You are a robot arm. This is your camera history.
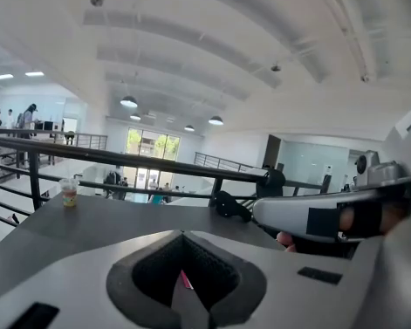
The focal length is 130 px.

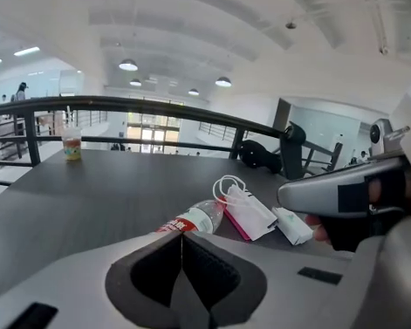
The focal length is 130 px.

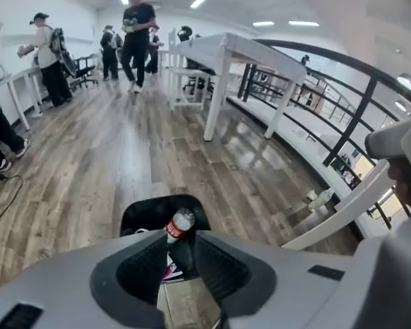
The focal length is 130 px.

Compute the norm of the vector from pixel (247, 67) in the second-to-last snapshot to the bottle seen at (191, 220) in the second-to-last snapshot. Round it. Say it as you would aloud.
six hundred twenty-nine centimetres
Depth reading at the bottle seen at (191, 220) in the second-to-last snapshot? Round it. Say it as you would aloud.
twenty centimetres
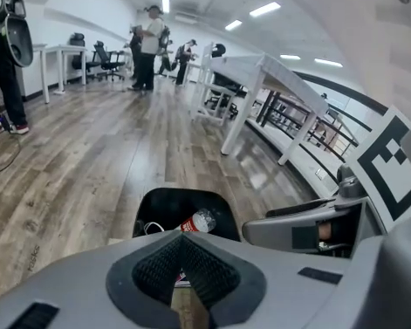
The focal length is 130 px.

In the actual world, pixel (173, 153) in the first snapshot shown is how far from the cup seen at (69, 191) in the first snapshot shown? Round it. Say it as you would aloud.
six hundred seventy-two centimetres
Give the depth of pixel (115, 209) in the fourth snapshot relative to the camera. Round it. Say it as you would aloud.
forty-six centimetres
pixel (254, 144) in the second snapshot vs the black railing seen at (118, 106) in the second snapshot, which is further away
pixel (254, 144) in the second snapshot
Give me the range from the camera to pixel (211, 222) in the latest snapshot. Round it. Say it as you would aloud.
thirty-six centimetres
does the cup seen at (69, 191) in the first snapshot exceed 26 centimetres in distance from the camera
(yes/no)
yes
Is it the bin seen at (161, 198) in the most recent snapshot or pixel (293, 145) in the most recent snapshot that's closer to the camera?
the bin seen at (161, 198) in the most recent snapshot
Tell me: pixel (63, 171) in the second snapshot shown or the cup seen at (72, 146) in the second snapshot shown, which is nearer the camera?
pixel (63, 171) in the second snapshot shown
